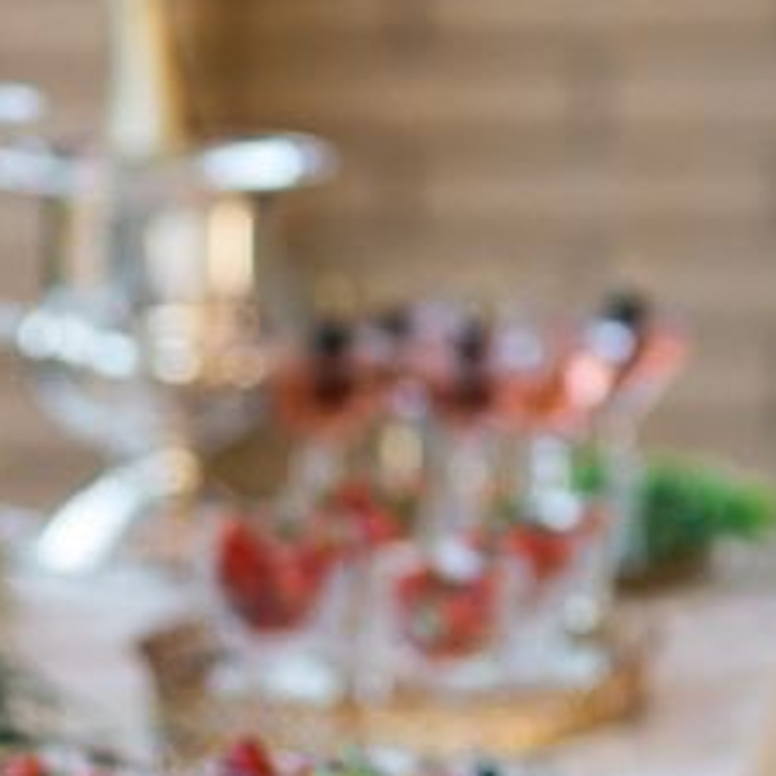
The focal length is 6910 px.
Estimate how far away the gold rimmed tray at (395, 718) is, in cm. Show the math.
Edges: (147, 683), (650, 683)
True size ≈ 26.7 cm
Size in pixels = 650 - 147 = 503 px
Distance from the camera = focal length * true size / size in pixels = 6910 * 26.7 / 503 = 366.8 cm
